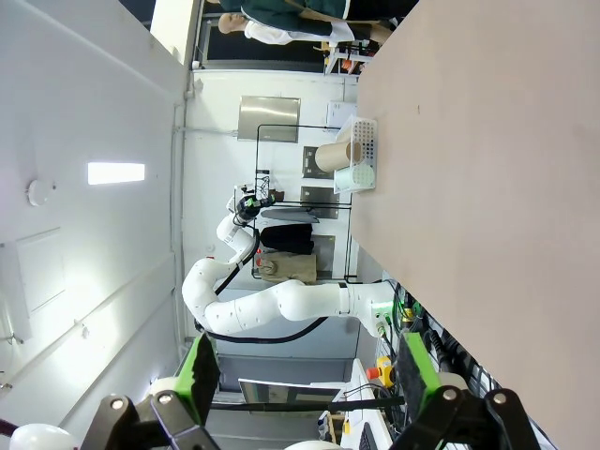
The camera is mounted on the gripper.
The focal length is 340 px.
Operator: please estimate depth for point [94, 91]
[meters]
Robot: 1.91
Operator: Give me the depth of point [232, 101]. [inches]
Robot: 154
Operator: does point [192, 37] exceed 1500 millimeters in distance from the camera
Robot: yes
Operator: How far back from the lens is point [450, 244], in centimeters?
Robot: 48
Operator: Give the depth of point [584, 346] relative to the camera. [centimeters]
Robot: 21
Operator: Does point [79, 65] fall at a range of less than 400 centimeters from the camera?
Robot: yes
